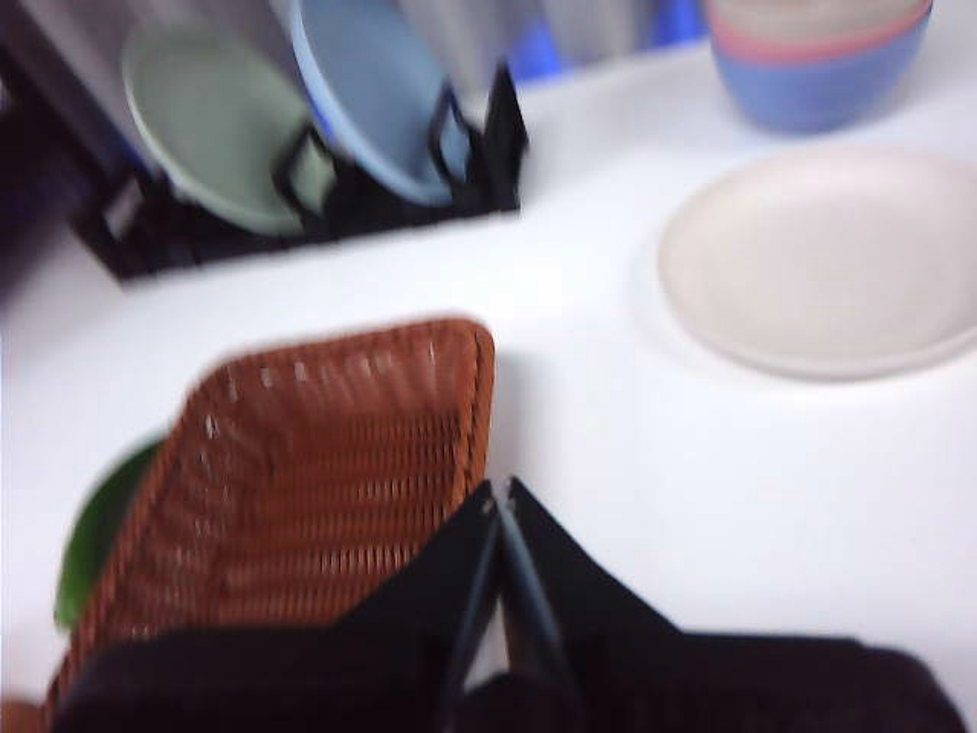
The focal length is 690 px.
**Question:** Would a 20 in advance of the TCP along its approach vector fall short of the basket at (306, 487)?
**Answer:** no

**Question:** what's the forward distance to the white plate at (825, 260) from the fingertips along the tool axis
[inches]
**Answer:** roughly 12.4 in

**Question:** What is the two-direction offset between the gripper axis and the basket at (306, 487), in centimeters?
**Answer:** left by 11.8 cm, down by 15.0 cm

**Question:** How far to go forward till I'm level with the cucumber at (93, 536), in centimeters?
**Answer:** roughly 20.3 cm

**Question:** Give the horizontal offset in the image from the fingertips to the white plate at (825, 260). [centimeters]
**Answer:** right by 20.5 cm

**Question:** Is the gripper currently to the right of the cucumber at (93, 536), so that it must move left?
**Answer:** yes

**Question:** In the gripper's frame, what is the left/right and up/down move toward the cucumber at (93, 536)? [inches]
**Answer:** left by 8.7 in, down by 6.0 in

